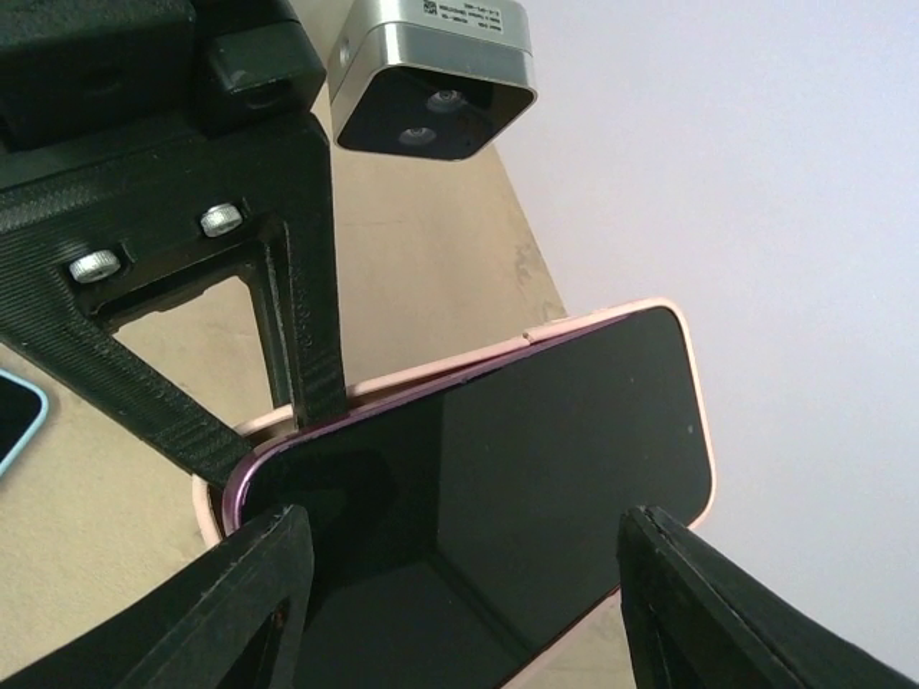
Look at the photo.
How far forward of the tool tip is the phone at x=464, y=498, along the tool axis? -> 26 mm
